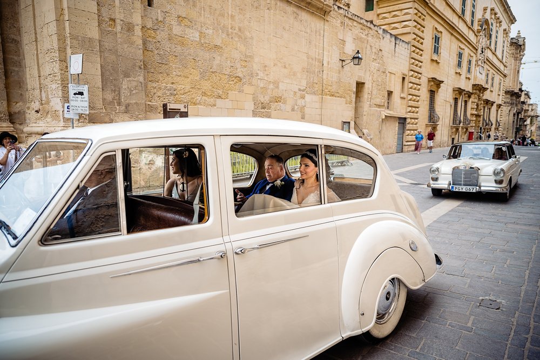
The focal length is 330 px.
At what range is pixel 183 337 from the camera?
1.68 meters

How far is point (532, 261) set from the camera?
15.4ft

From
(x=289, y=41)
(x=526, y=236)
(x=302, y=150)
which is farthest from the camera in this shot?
(x=289, y=41)

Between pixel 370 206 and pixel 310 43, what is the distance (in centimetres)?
1487

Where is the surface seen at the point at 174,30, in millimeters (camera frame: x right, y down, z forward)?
(-2983, -4664, 10234)

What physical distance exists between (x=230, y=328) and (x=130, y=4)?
31.6 ft

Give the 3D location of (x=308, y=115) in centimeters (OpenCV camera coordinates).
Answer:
(193, -320, 1642)

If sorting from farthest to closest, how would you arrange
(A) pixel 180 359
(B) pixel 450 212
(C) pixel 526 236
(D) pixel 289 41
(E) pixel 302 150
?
(D) pixel 289 41 → (B) pixel 450 212 → (C) pixel 526 236 → (E) pixel 302 150 → (A) pixel 180 359

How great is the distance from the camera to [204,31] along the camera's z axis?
36.4ft

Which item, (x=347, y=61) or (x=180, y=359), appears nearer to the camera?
(x=180, y=359)

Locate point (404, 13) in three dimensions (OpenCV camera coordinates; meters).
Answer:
(9.39, -11.57, 22.91)

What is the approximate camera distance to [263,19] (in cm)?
1341

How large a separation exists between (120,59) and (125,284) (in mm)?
8774

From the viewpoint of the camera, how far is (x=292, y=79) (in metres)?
15.2

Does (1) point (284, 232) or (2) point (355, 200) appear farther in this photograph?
(2) point (355, 200)

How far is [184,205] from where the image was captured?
2.17 meters

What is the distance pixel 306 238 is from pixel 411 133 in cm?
2588

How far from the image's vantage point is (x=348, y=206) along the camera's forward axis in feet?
8.70

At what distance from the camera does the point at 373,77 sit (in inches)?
819

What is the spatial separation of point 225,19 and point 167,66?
318 cm

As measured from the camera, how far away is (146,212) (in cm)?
209

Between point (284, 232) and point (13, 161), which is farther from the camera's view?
point (13, 161)

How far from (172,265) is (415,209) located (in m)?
2.76
